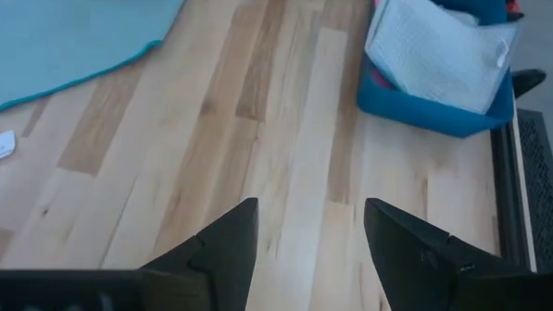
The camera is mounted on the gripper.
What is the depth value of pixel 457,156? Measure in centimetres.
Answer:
40.1
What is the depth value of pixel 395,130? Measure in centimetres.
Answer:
40.6
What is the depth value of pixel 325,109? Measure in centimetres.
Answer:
40.7
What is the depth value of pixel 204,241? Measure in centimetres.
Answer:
7.1
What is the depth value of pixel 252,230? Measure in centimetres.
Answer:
9.0
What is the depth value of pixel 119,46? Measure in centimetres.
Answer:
40.5
